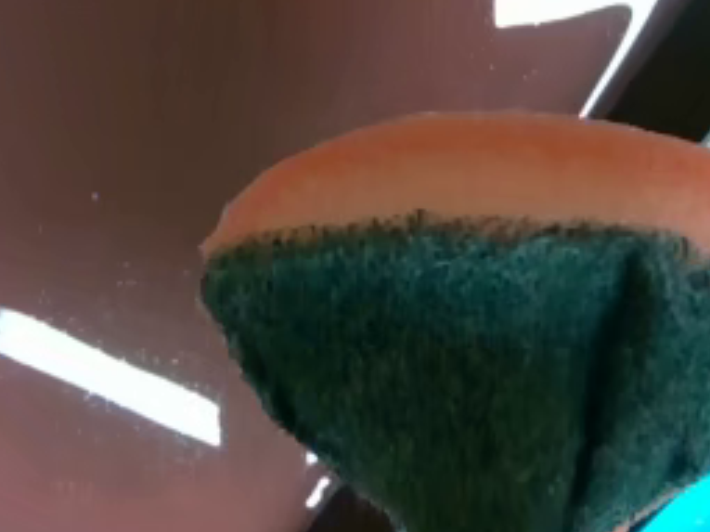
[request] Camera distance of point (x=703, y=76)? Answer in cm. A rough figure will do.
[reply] 18
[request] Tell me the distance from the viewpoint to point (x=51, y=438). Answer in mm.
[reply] 245
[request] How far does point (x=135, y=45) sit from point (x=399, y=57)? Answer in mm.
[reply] 56
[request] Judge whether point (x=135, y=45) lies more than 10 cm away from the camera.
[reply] Yes
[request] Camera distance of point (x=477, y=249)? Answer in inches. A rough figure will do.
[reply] 3
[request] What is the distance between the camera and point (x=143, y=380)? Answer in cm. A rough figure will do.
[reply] 24
